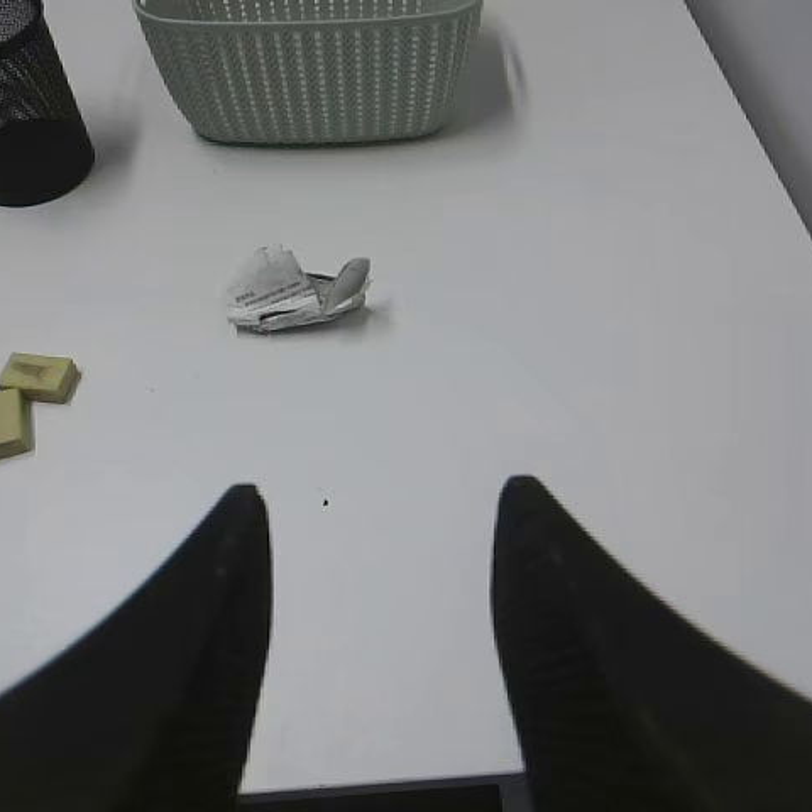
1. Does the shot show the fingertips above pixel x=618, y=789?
yes
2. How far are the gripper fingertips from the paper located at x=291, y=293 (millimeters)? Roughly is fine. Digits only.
307
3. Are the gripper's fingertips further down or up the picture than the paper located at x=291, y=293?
down
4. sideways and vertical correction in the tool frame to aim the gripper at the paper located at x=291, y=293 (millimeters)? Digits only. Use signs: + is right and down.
-41, 62
